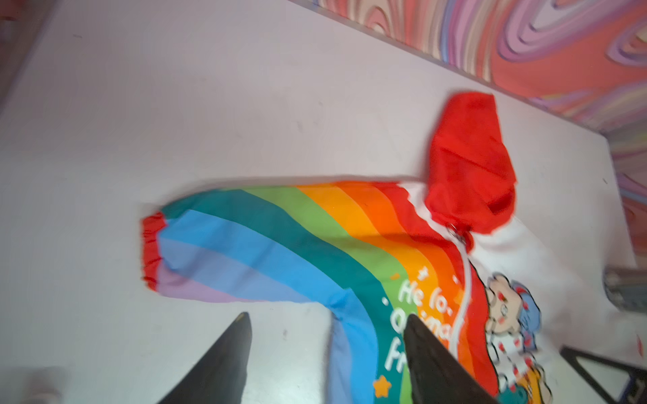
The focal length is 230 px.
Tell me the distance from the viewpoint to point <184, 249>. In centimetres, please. 23.9
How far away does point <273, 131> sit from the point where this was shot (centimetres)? 31.7
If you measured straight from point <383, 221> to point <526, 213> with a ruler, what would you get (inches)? 12.8
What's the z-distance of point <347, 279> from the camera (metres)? 0.282
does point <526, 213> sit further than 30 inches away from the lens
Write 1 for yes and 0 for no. 0
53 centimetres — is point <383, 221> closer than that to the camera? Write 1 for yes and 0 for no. 1
